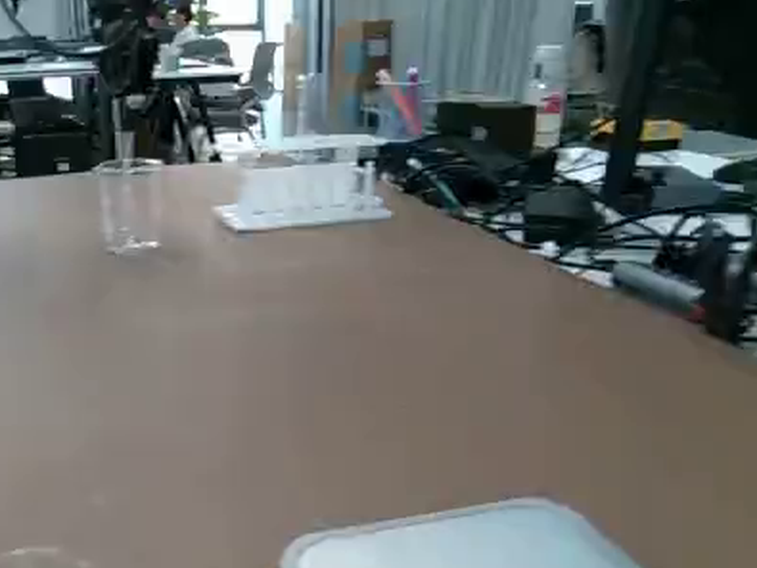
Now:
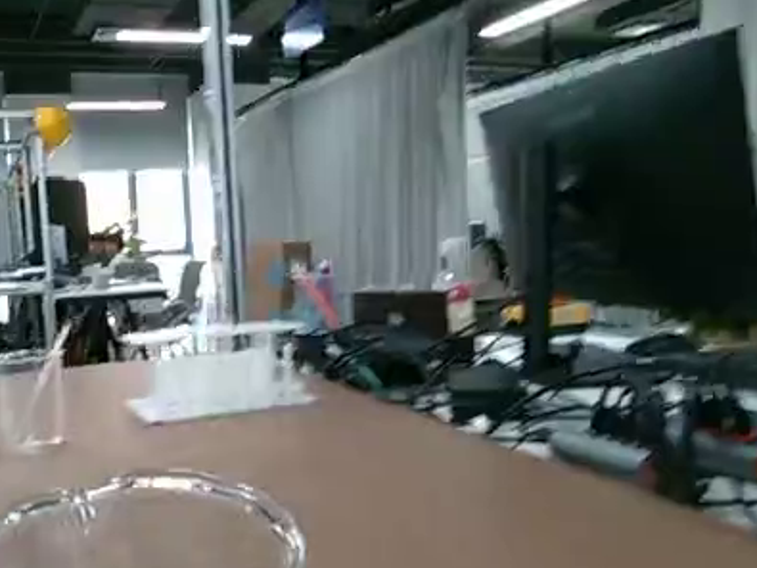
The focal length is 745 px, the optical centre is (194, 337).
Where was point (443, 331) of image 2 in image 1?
[527, 146]
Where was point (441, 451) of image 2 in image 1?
[510, 279]
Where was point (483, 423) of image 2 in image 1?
[552, 247]
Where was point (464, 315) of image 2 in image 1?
[551, 129]
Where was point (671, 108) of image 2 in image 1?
out of view
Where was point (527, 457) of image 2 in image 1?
[590, 287]
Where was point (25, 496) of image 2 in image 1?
[134, 296]
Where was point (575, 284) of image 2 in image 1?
[672, 107]
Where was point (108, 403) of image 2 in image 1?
[197, 209]
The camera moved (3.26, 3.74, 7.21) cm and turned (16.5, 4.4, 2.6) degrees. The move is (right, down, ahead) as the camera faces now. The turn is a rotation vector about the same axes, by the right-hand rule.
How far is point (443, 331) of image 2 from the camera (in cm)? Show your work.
In image 1: (527, 146)
Lens distortion: small
With the camera's turn undone = (527, 146) rotated by (-16.5, -4.4, -2.6) degrees = (447, 354)
Shift in y = 354 - 331 = 23 px
Pixels from centre = 354 - 337 = 17 px
Depth = (focal length * move down - pixels from centre * move ahead) / shift = (745 * 3.74 - 17 * 7.21) / 23 = (2786.3 - 122.57) / 23 = 2663.73 / 23 = 115.8 cm
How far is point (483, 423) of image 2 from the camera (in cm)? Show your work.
In image 1: (552, 247)
Lens distortion: small
With the camera's turn undone = (552, 247) rotated by (-16.5, -4.4, -2.6) degrees = (485, 448)
Shift in y = 448 - 423 = 25 px
Pixels from centre = 448 - 337 = 111 px
Depth = (focal length * move down - pixels from centre * move ahead) / shift = (745 * 3.74 - 111 * 7.21) / 25 = (2786.3 - 800.31) / 25 = 1985.99 / 25 = 79.4 cm
